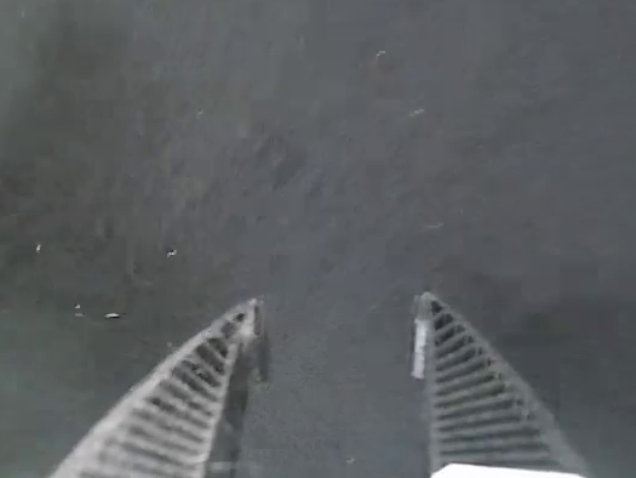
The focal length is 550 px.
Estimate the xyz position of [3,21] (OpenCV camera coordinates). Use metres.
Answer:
(-0.128, -0.089, 0.226)

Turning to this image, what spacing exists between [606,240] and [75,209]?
21.1 centimetres

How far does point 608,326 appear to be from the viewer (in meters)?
0.215

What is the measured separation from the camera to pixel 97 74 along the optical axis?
22.4cm

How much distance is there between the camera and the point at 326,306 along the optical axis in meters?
0.219

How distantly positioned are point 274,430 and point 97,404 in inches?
2.81

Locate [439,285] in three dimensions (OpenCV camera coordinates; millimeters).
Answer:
(48, 19, 218)

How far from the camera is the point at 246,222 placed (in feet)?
0.726

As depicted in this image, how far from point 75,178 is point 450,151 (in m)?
0.151

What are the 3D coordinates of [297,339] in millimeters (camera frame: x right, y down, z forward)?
(-8, 40, 219)

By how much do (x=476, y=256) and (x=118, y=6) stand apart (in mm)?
176

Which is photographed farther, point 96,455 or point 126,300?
point 126,300

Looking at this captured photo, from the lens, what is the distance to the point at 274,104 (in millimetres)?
222

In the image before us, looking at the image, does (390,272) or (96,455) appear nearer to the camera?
(96,455)

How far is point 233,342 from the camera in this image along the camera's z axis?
0.372 ft

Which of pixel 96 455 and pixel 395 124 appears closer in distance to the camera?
pixel 96 455

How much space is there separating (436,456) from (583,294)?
156 mm

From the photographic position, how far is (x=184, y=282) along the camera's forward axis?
0.221m

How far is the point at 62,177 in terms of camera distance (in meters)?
0.223

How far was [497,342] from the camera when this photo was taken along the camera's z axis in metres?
0.216

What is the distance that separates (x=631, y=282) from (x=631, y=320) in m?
0.015
